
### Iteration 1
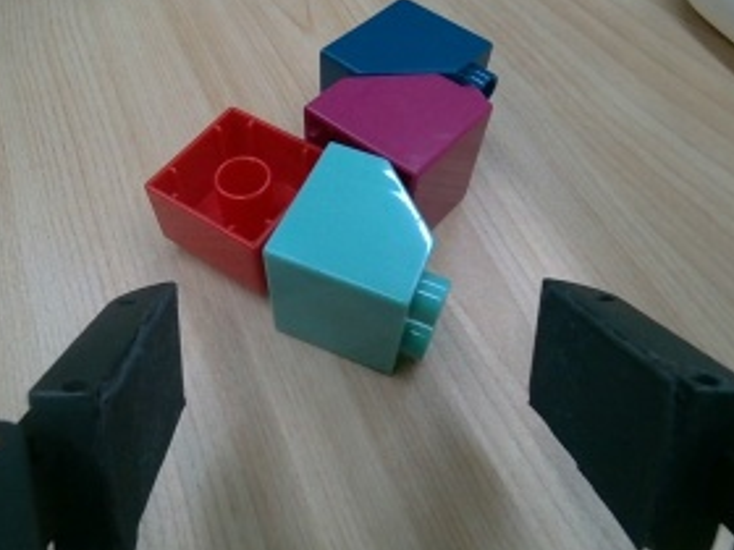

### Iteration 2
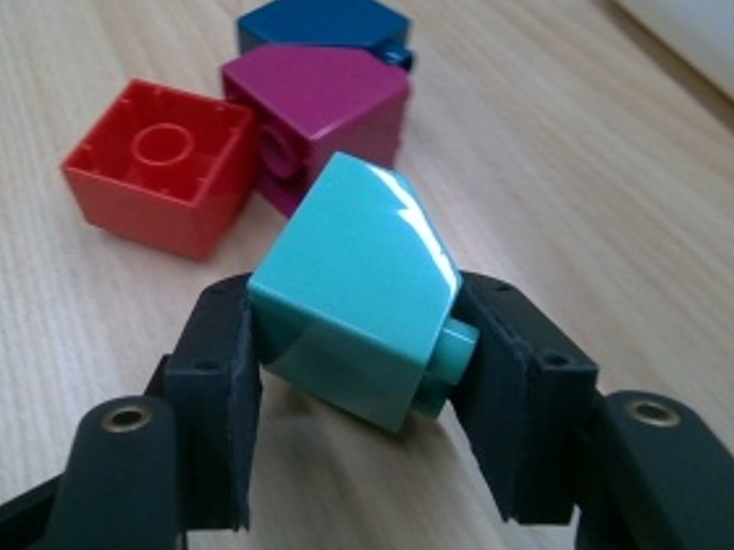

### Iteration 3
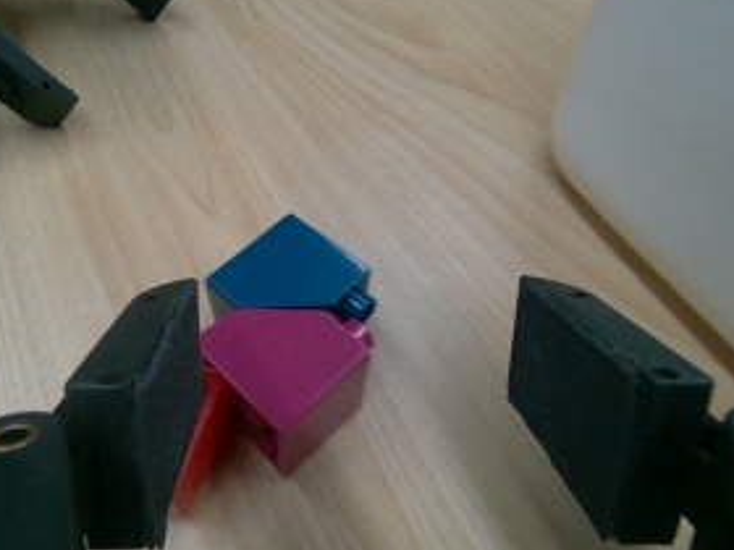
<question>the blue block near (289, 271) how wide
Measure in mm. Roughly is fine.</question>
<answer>About 35 mm</answer>
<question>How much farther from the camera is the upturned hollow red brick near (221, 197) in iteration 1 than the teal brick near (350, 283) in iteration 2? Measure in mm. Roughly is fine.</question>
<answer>50 mm</answer>
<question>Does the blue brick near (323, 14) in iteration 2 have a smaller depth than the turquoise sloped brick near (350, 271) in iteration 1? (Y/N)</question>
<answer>N</answer>
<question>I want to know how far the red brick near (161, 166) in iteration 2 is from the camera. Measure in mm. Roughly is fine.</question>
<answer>About 120 mm</answer>
